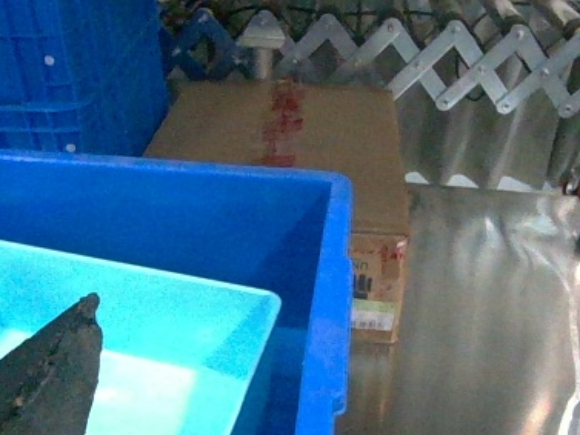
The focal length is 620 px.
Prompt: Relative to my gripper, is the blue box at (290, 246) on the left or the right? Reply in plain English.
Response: Relative to the end effector, the blue box at (290, 246) falls on the left.

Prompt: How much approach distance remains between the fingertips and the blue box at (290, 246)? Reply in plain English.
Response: Moving straight along its axis, the tool tip reaches the level of the blue box at (290, 246) after 36 centimetres.

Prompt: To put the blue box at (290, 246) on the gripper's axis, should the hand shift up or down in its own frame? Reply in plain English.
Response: To aim directly at the blue box at (290, 246), the end effector must shift, in its own frame, down.

